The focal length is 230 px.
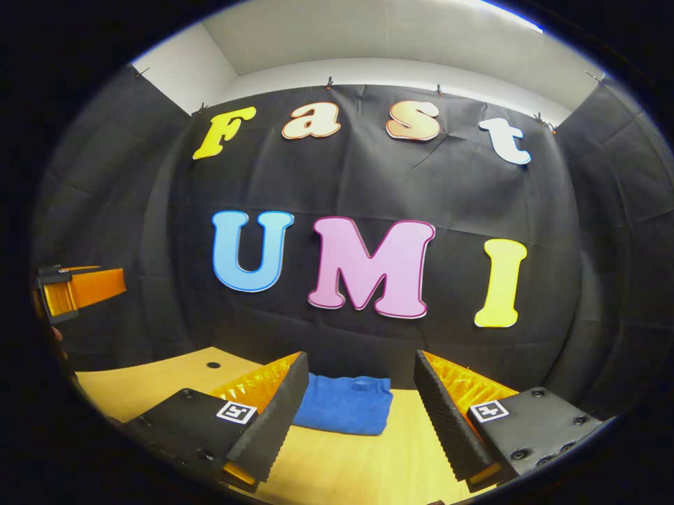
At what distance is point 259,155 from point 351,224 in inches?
17.71

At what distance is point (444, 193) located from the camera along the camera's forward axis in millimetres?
574

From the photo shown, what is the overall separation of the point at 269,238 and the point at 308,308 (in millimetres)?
263

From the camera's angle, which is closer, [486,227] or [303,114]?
[486,227]

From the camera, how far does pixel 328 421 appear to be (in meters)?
0.381

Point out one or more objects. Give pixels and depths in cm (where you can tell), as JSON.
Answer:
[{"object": "garment", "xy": [344, 412], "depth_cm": 42.8}, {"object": "table", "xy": [147, 386]}]

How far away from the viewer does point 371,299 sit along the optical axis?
1.947 feet

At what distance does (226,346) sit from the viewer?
2.366 feet

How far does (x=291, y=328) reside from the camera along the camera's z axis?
65.0 cm

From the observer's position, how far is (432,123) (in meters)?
0.622

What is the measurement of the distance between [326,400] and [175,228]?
853 mm

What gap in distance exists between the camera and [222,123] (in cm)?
73.8

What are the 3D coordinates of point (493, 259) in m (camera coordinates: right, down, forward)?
(0.440, 0.021, 0.523)

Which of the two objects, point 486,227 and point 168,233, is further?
point 168,233

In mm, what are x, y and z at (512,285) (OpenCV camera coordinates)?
(508, 109, 505)

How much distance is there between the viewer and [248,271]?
0.662m

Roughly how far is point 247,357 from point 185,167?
89.3cm

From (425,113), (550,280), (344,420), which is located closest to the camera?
(344,420)
